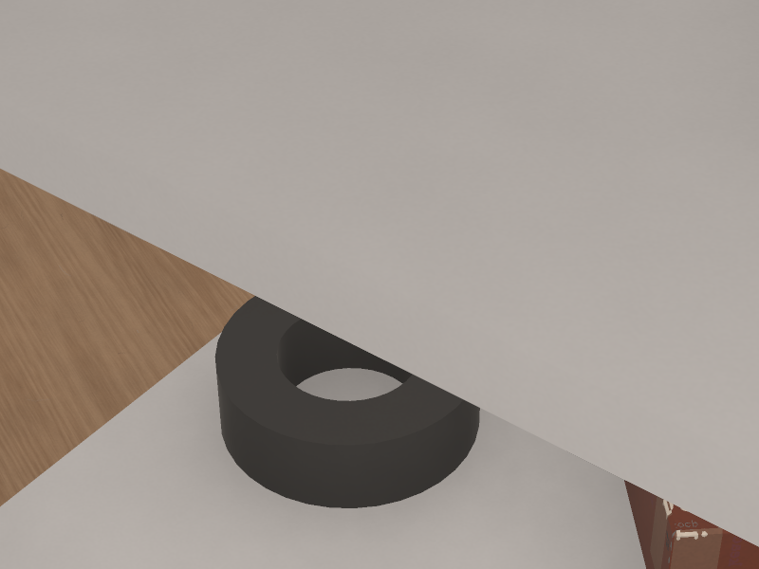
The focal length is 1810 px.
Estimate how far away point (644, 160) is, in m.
0.253
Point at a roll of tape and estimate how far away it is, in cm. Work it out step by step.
Location: (330, 433)
Edge pixels: (216, 369), (439, 481)
Size in the image = √((439 - 216)² + (481 - 369)²) = 250 px
Actual size ≈ 5.5 cm
Depth = focal length × actual size / size in the image = 1810 × 5.5 / 250 = 39.8 cm
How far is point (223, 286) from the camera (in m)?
0.693
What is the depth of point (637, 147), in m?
0.255
